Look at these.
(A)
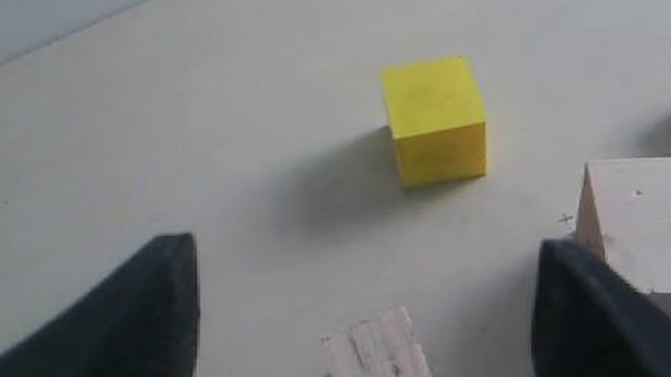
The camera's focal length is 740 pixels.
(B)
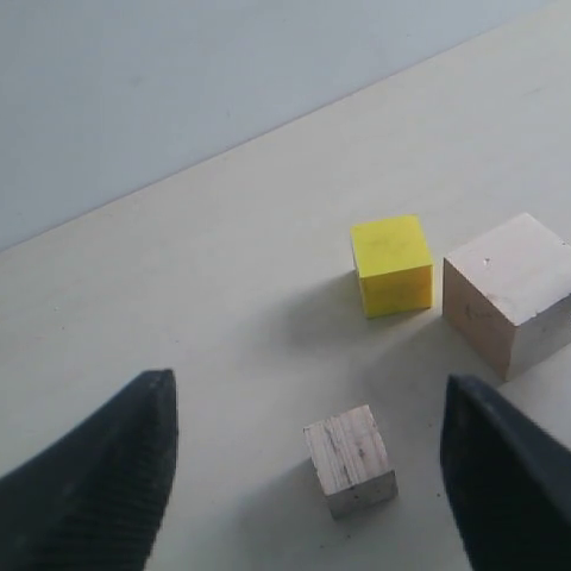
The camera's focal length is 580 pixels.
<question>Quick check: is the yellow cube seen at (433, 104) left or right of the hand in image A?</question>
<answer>Right</answer>
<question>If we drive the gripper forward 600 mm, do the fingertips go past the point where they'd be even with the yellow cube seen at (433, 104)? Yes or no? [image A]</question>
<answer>Yes</answer>
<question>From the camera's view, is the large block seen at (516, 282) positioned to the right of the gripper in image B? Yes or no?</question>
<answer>Yes</answer>
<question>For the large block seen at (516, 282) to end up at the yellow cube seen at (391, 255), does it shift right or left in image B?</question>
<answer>Left</answer>
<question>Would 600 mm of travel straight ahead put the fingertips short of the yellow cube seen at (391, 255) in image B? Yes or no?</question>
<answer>No</answer>
